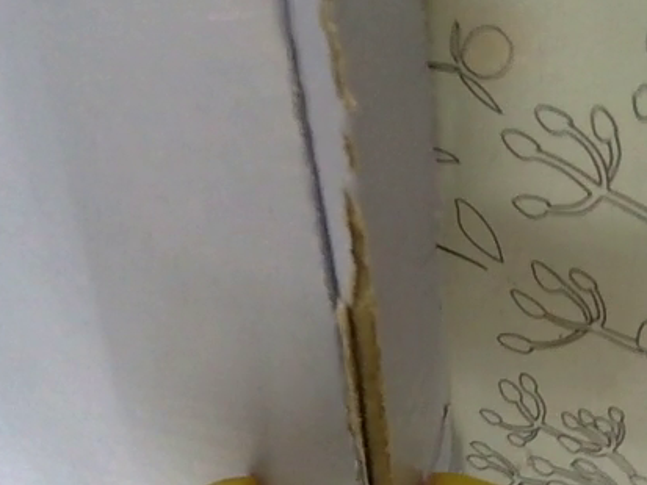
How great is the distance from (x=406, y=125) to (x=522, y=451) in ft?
0.199

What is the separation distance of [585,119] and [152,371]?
77 millimetres

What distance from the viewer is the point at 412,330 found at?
0.092 meters

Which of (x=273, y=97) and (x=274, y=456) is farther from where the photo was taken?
(x=274, y=456)

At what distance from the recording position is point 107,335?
10.5cm

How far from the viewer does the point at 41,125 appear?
0.094 metres

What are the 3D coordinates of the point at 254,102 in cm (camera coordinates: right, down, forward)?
(-0.9, -1.7, 7.7)

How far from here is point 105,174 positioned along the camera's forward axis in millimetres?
92

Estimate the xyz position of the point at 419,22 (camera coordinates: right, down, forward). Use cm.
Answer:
(1.3, -3.0, 8.4)

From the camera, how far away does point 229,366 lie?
9.4 centimetres

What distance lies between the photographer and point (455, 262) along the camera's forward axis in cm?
9.6

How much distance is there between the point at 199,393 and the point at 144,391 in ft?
0.041

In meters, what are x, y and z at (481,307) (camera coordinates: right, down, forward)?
(0.025, 0.010, 0.097)

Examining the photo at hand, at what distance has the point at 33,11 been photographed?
87 mm

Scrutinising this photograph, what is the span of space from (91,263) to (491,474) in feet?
0.259

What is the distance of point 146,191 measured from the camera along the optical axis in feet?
0.295

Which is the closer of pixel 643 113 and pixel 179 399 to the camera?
pixel 643 113

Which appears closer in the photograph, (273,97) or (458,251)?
(273,97)

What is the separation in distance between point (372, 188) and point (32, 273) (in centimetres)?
6.6

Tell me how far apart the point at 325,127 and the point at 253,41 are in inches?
0.53

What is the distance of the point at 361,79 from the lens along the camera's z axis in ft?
0.241
